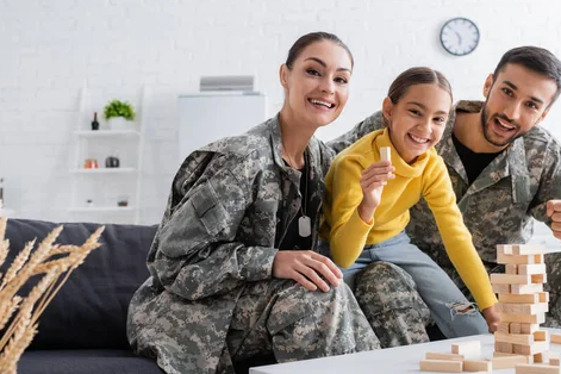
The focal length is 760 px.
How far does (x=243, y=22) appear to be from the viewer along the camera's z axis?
6.13 meters

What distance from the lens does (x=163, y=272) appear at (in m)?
1.88

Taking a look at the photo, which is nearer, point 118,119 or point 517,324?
point 517,324

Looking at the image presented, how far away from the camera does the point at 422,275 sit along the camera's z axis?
2.20 m

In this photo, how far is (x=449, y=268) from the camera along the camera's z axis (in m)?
2.43

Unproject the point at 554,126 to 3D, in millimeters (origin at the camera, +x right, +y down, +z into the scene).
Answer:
(2130, -467, 5875)

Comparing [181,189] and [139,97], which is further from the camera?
[139,97]

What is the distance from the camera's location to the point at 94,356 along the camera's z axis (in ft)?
6.21

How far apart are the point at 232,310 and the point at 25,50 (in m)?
5.08

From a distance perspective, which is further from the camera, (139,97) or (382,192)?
(139,97)

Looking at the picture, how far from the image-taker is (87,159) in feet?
20.5

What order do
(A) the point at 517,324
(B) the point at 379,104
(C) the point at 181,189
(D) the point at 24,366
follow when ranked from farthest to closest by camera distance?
(B) the point at 379,104
(C) the point at 181,189
(D) the point at 24,366
(A) the point at 517,324

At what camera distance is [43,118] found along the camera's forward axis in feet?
20.5

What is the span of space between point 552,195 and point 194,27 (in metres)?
4.28

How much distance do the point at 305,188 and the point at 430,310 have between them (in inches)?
19.5

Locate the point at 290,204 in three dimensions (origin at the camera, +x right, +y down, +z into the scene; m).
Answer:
(0.03, 0.05, 2.02)

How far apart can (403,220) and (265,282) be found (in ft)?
2.11

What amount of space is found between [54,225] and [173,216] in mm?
488

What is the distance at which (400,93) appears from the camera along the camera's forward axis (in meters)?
2.14

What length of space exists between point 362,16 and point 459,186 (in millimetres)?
3829

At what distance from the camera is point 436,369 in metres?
1.33

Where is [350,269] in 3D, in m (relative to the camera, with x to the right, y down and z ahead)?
(0.20, 0.24, 2.19)

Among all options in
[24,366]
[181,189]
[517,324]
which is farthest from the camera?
[181,189]
